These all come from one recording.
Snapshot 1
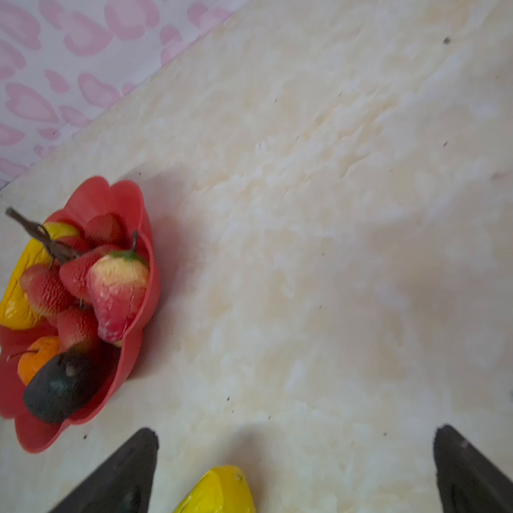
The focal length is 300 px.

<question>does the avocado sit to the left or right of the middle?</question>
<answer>Left</answer>
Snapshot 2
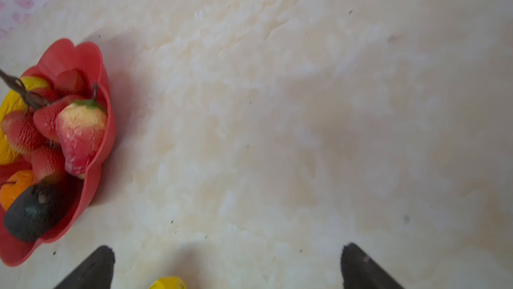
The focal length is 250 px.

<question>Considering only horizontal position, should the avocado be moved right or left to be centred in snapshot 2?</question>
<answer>Right</answer>
